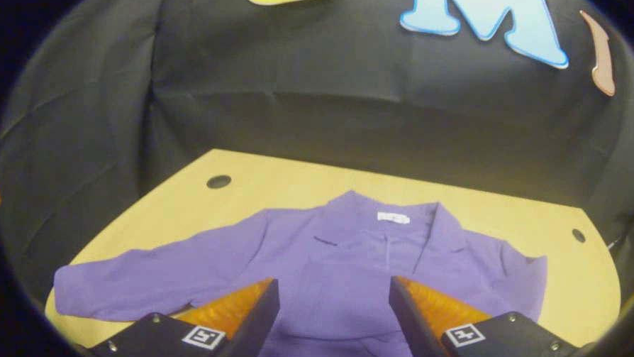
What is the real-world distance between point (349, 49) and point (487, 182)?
0.42m

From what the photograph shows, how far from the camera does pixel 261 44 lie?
41.3 cm

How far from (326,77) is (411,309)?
436 millimetres

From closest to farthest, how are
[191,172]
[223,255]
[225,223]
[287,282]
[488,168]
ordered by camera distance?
[287,282] < [223,255] < [225,223] < [488,168] < [191,172]

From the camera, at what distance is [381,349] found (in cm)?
14.3

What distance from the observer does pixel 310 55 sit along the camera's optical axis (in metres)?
0.39

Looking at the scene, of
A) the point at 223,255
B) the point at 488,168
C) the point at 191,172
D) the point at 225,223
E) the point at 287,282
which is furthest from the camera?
the point at 191,172

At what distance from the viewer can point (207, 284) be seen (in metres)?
0.22

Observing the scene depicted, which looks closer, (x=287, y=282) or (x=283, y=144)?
(x=287, y=282)

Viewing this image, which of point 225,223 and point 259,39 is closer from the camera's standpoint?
point 225,223

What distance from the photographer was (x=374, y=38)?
1.106ft

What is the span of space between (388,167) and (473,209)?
0.662 ft

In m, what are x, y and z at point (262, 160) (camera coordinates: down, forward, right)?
(-0.047, 0.522, -0.129)

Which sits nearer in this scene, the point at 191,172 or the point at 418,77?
the point at 418,77

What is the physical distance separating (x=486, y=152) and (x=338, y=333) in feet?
1.45

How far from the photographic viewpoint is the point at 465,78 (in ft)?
1.01

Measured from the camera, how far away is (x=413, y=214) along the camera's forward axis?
1.124ft

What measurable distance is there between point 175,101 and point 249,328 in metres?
0.69

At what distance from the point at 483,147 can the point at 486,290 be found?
315 millimetres

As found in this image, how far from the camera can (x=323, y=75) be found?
16.01 inches

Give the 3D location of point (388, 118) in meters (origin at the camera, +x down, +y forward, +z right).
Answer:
(-0.132, 0.406, 0.134)

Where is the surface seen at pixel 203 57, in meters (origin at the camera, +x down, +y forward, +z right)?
(-0.365, 0.469, -0.309)

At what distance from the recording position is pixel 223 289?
0.719ft
